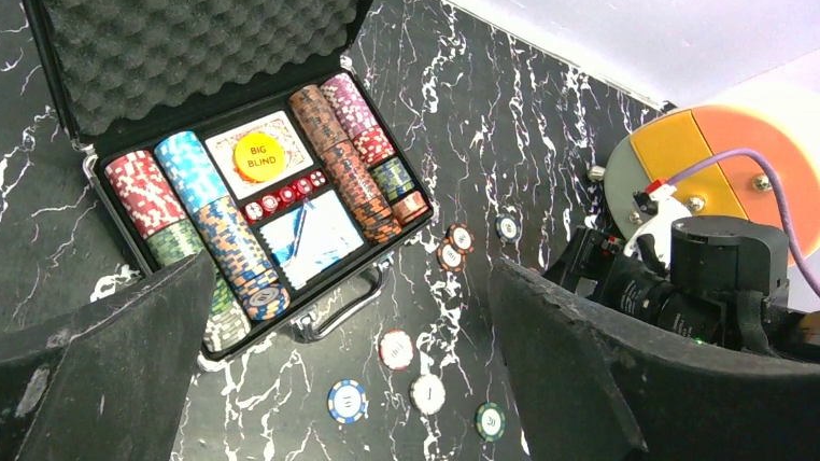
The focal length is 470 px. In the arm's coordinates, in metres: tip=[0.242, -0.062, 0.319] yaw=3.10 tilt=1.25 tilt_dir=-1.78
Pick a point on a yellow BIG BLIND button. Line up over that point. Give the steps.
Yellow BIG BLIND button: at (257, 151)
Spot straight below the gripper: (192, 329)
Gap right in the image ≈ 0.036 m
Gap up in the image ≈ 0.165 m
Image right, in the arm's axes = (cos(yaw), sin(yaw)) = (cos(3.10), sin(3.10)) = (-0.999, 0.042)
Image up, in the arm's axes = (-sin(yaw), cos(yaw)) = (-0.042, -0.999)
Move = gap right × image right + gap up × image up = 0.036 × (-0.999, 0.042) + 0.165 × (-0.042, -0.999) = (-0.043, -0.163) m
Target = tip + move = (0.242, -0.062) + (-0.043, -0.163) = (0.199, -0.225) m
Length of the move = √((-0.043)² + (-0.163)²) = 0.169 m
Lined up before moving (within 0.02 m)? 0.169 ≥ 0.02, so no
